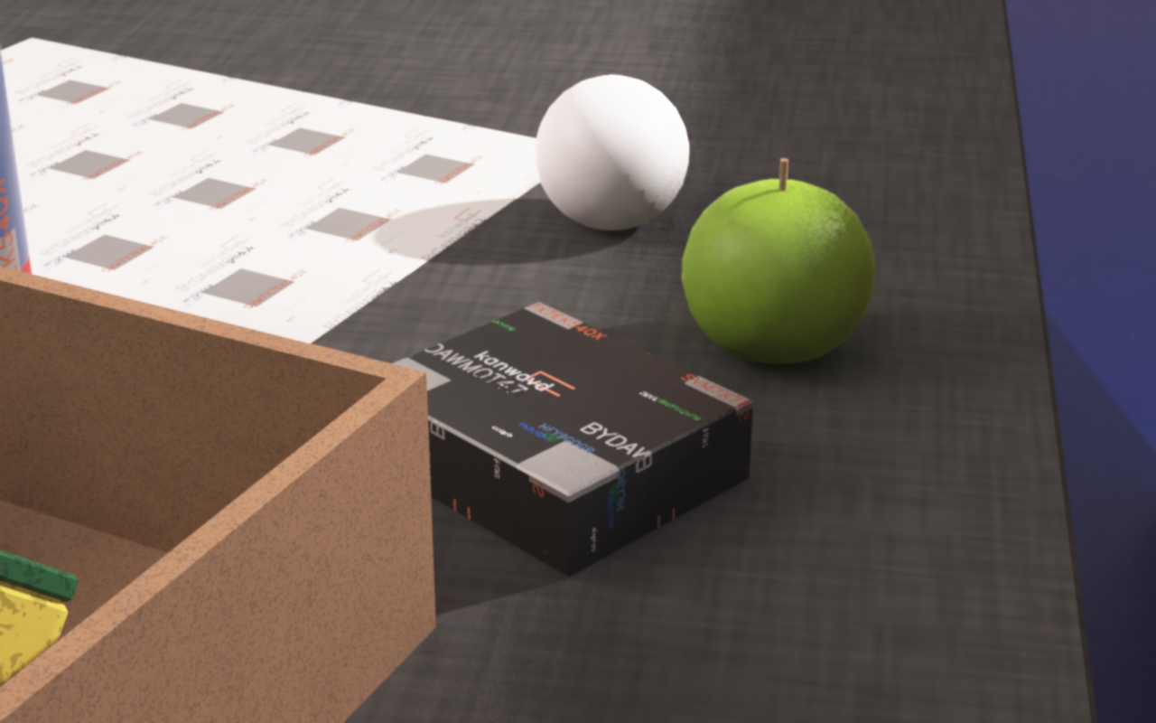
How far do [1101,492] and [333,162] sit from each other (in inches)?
51.15

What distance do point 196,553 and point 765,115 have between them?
486mm

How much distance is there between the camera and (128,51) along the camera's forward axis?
35.85 inches

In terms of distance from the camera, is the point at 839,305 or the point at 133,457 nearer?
the point at 133,457

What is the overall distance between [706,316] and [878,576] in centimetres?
12.3

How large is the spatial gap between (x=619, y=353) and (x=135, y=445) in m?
0.147

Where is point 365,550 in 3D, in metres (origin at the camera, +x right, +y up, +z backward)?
(-0.051, -0.045, -0.464)

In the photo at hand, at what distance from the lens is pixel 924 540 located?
0.545 m

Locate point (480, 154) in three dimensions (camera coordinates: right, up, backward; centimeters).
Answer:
(-4.0, 8.4, -79.7)

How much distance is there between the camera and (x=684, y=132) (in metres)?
0.715

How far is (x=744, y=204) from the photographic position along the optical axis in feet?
2.016

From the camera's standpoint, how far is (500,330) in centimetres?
59.8

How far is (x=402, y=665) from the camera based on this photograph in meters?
0.493

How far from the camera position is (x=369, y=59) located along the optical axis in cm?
90.2

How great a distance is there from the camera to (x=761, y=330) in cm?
61.0

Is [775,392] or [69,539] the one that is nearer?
[69,539]

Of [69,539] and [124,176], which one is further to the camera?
[124,176]

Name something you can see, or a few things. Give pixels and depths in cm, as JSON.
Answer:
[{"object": "box", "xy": [573, 436], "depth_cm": 54.1}]
